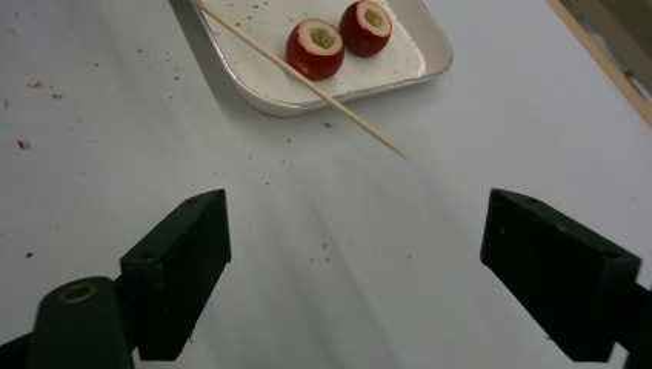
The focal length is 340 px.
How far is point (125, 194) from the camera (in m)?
0.130
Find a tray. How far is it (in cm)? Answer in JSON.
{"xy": [415, 57], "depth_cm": 22.5}
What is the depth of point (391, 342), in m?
0.142
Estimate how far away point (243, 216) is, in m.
0.143
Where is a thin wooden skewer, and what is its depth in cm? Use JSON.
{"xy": [219, 16], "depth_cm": 18.0}
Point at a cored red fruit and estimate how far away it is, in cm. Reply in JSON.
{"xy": [316, 45], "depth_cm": 16.9}
